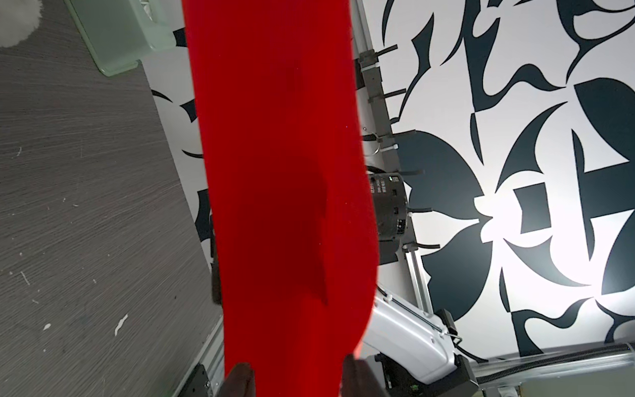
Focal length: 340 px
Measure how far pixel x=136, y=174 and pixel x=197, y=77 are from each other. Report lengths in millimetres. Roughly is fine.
560

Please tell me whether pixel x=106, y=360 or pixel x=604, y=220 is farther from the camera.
pixel x=604, y=220

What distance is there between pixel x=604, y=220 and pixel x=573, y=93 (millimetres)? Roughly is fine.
257

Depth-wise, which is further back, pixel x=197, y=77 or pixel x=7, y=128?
pixel x=7, y=128

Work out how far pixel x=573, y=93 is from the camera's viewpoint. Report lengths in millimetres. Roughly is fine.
701

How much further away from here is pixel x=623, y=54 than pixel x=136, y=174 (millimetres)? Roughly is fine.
100

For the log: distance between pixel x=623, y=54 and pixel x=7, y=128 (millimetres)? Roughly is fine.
1012

